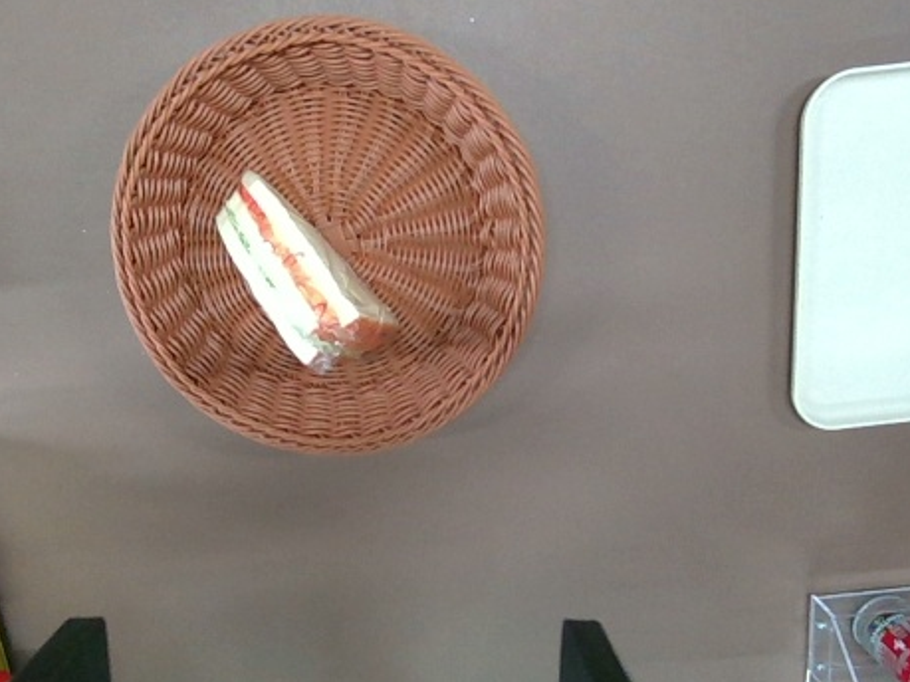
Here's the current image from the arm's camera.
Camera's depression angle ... 76°
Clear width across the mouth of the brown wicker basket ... 273mm
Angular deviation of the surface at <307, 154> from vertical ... 86°
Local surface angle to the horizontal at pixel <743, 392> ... 0°
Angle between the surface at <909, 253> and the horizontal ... 0°
